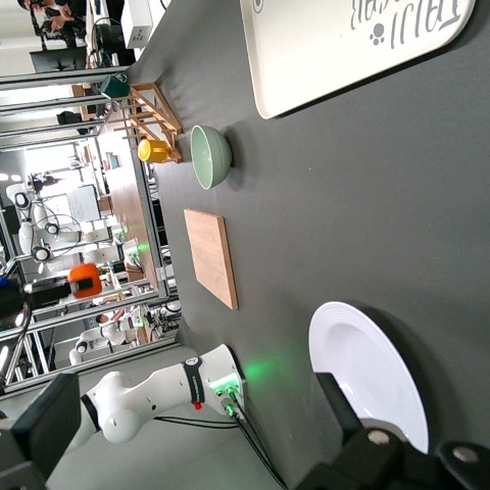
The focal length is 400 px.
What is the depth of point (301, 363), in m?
0.72
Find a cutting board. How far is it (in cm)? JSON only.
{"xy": [205, 227], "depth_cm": 105.5}
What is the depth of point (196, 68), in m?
0.89
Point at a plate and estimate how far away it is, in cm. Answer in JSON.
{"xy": [350, 347], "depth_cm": 54.3}
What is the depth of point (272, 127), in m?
0.63
